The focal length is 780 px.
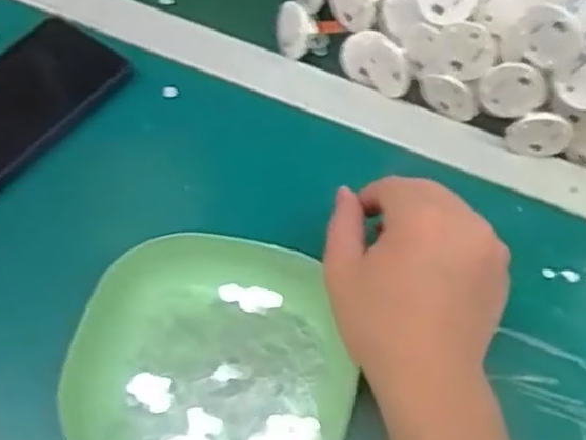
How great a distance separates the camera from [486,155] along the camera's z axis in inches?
19.92

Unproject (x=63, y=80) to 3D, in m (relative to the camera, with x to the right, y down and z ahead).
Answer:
(-0.148, -0.089, 0.506)

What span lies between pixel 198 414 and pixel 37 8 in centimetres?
31.8

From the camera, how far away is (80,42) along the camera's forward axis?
0.52 m

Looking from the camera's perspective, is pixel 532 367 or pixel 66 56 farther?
pixel 66 56

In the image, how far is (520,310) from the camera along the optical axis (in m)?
0.44

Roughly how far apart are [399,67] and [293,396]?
231mm

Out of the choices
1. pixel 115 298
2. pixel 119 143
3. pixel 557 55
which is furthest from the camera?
pixel 119 143

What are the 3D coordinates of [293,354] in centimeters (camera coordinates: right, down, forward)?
(0.0, 7.2, 41.3)

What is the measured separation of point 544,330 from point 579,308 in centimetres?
2.7

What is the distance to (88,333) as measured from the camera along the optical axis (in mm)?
393

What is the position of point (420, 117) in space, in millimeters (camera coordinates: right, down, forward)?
(85, -68, 521)

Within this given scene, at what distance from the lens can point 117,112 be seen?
507 millimetres

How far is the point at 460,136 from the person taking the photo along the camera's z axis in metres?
0.51

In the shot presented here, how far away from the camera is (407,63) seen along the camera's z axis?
0.51 m

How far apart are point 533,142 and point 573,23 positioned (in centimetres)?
8.3

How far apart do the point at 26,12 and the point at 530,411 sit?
420mm

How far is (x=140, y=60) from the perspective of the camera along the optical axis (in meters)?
0.53

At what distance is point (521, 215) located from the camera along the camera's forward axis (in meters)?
0.48

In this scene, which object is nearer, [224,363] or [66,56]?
[224,363]

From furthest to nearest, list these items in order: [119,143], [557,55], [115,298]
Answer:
1. [119,143]
2. [557,55]
3. [115,298]

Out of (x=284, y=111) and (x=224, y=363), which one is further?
(x=284, y=111)

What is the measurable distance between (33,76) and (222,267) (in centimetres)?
19.2
